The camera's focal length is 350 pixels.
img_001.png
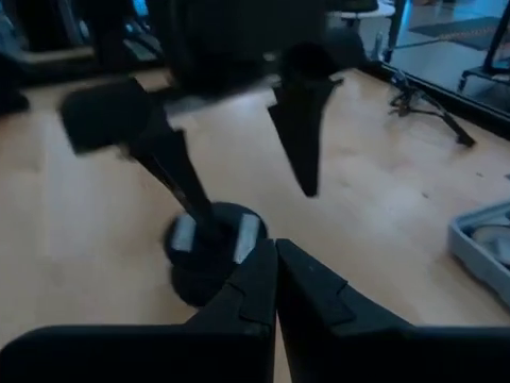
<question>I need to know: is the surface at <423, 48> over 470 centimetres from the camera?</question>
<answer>Nope</answer>
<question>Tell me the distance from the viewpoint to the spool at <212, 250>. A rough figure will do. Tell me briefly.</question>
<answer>Its depth is about 21 centimetres.</answer>
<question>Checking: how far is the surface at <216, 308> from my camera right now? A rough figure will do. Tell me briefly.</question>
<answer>It's 6 centimetres away.</answer>
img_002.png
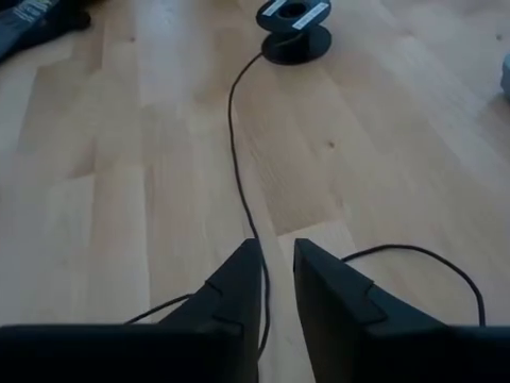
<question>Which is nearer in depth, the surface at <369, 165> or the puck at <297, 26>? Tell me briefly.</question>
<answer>The closer one is the surface at <369, 165>.</answer>
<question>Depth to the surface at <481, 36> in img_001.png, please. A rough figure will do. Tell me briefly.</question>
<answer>Roughly 338 centimetres.</answer>
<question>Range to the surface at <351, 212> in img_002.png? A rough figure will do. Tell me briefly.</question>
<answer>Maybe 22 centimetres.</answer>
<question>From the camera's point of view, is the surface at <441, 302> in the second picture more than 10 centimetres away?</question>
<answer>Yep</answer>
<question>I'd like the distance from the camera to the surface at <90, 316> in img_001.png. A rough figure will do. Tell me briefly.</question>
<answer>That's 21 centimetres.</answer>
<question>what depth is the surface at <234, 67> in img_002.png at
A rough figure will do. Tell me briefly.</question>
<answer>Depth: 34 centimetres.</answer>
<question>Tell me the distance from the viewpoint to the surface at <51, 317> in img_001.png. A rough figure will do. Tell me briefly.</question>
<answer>That's 21 centimetres.</answer>
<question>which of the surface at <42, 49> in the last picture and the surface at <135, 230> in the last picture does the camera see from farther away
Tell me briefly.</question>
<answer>The surface at <42, 49> in the last picture is the farther one.</answer>
